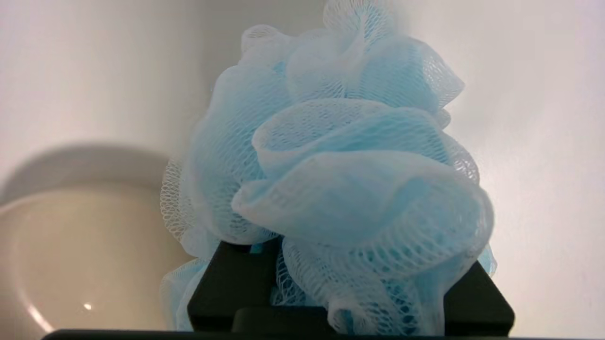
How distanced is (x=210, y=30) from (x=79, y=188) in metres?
0.137

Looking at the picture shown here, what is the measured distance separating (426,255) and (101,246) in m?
0.233

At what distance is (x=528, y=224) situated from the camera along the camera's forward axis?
21.7cm

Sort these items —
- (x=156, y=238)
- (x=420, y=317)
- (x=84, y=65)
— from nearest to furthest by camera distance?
(x=420, y=317)
(x=84, y=65)
(x=156, y=238)

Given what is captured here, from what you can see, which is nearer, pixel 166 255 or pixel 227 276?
pixel 227 276

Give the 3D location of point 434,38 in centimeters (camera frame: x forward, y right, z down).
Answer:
(17.7, 7.5, -7.8)

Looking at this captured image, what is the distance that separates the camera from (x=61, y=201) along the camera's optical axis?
21.0 cm

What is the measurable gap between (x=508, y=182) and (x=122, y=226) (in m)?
0.269

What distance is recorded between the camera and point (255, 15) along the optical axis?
17.5 centimetres

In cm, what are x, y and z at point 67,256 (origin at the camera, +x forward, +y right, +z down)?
(22.6, -17.6, 6.1)

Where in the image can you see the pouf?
(340, 175)

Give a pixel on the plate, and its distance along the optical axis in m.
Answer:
(71,255), 0.226 m

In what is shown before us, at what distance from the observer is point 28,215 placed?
210 millimetres

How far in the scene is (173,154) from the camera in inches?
7.71

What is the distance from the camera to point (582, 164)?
0.664ft

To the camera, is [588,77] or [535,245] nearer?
[588,77]

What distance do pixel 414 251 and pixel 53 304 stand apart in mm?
286

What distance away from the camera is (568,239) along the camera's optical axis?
0.727 ft

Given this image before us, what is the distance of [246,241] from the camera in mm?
94
